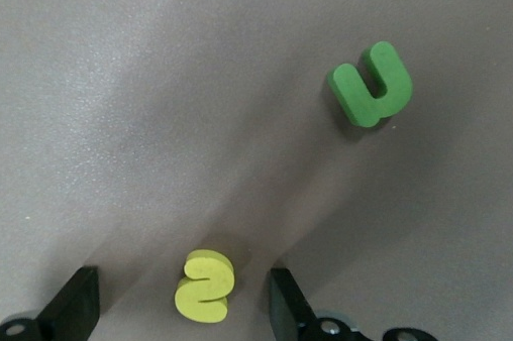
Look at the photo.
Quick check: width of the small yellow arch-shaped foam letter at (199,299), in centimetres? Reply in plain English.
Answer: Side to side, the width of the small yellow arch-shaped foam letter at (199,299) is about 1.8 centimetres.
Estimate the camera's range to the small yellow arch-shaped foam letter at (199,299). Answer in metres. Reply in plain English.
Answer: The small yellow arch-shaped foam letter at (199,299) has a depth from the camera of 0.142 metres.
